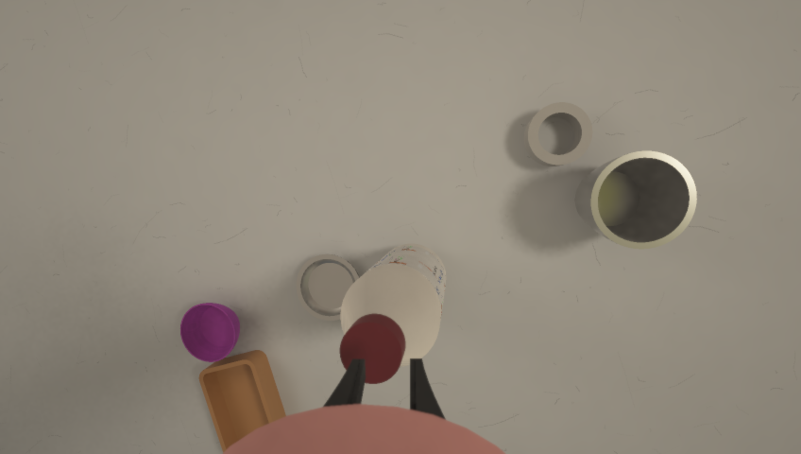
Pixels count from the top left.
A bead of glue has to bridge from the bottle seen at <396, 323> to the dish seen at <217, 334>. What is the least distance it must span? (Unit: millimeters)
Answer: Approximately 134 millimetres
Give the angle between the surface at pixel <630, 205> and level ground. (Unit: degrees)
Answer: Approximately 0 degrees
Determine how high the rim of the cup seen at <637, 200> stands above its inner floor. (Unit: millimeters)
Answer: Approximately 56 millimetres
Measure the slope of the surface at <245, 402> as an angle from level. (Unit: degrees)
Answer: Approximately 0 degrees
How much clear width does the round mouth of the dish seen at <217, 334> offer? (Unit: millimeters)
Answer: Approximately 52 millimetres
